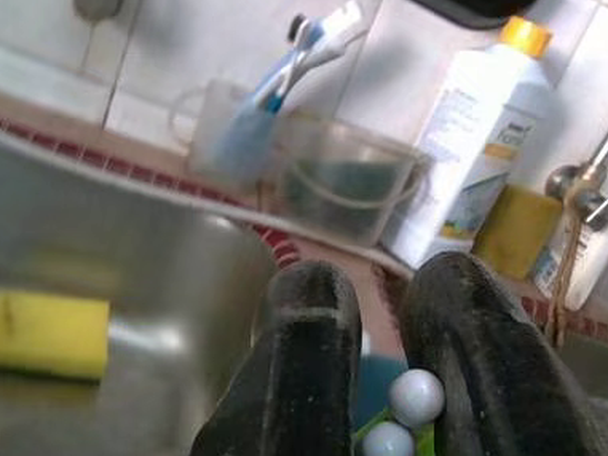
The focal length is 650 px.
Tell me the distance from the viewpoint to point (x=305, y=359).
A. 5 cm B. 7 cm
B
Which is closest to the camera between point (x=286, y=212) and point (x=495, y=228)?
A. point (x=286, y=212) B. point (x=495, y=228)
A
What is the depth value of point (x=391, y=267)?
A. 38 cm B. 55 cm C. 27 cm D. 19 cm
B
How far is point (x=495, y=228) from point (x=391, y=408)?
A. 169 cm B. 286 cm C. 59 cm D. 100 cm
C
